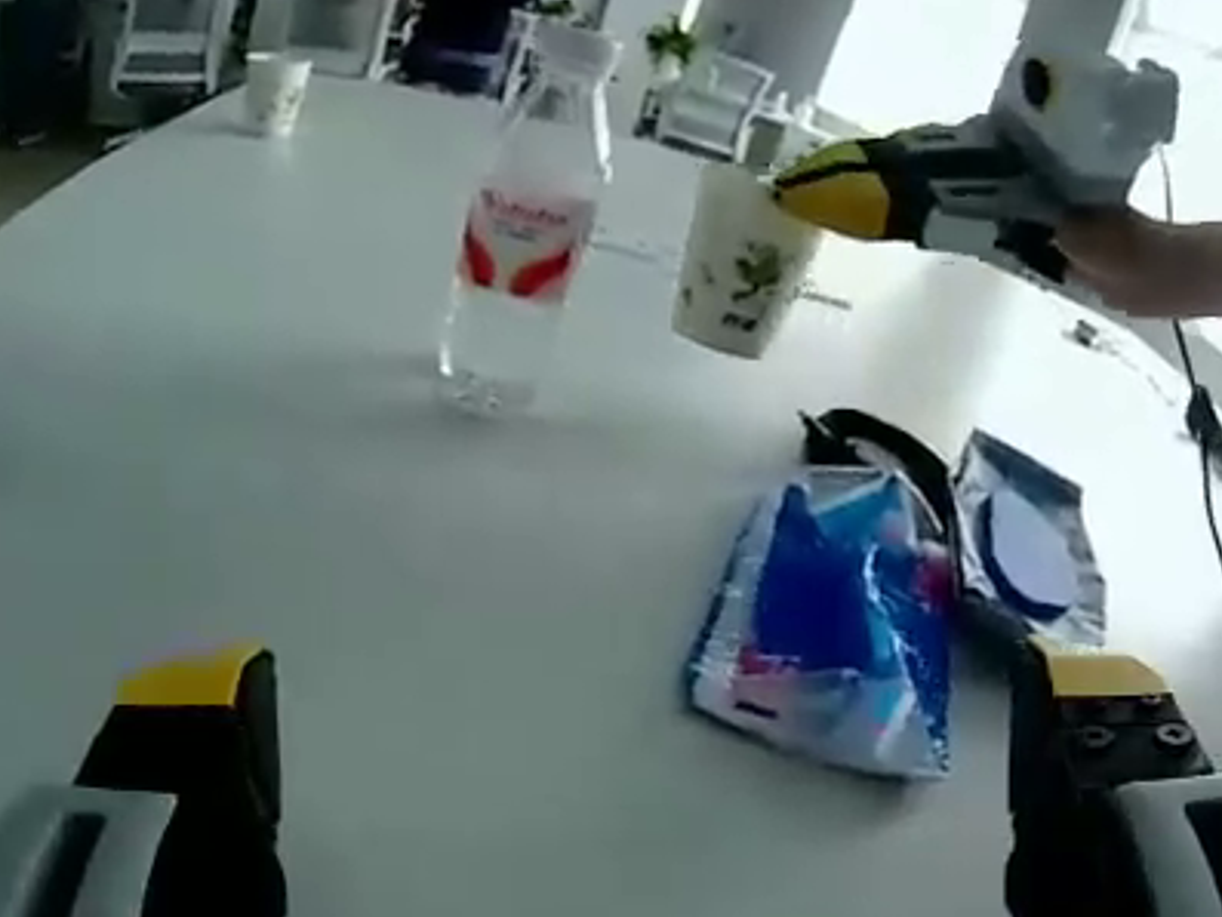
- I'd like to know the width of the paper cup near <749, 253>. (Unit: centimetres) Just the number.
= 5.7
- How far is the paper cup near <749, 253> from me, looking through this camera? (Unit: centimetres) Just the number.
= 28.3
